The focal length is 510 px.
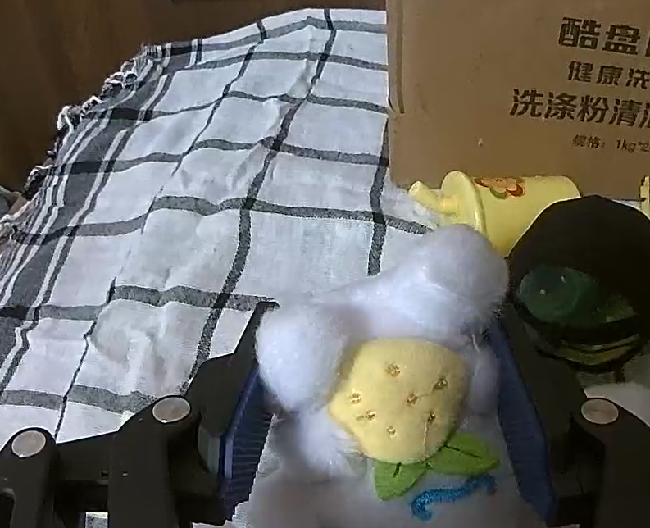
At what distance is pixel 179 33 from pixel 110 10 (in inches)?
3.09

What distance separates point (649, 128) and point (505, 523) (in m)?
0.185

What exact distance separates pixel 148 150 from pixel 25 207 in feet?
0.306

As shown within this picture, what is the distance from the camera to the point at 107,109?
32.8cm

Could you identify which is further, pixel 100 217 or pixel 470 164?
pixel 100 217

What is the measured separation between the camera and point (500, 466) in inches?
3.48

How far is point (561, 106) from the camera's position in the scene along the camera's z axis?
0.619 feet

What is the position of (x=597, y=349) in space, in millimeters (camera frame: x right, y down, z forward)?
(91, 32, 152)

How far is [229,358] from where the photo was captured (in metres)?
0.100

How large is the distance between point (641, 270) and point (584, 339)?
0.097 ft

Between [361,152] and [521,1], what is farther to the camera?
[361,152]

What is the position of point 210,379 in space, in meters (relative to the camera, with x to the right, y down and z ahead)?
(-0.022, 0.022, 0.094)

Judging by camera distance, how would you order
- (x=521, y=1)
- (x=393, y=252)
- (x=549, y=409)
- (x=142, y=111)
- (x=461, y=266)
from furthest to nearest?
(x=142, y=111) > (x=393, y=252) > (x=521, y=1) > (x=461, y=266) > (x=549, y=409)

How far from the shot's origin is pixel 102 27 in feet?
1.363

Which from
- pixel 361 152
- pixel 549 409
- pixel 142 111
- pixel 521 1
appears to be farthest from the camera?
pixel 142 111

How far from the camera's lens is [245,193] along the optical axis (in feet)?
0.802

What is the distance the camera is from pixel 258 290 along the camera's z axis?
21.5 centimetres

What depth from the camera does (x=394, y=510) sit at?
0.084 m

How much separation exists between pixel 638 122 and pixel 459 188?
0.295ft

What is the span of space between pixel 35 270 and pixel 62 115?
0.484ft

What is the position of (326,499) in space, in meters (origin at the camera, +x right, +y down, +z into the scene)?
(-0.001, 0.044, 0.087)

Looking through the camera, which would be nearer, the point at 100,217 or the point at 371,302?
the point at 371,302

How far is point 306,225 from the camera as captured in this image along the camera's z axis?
9.07 inches
